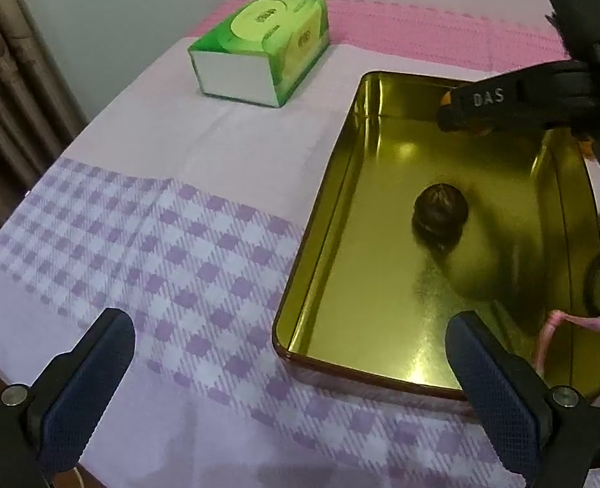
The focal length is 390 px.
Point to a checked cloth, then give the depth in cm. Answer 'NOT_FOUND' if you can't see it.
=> column 135, row 228, 29.4 centimeters
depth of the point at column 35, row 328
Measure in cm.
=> 25.5
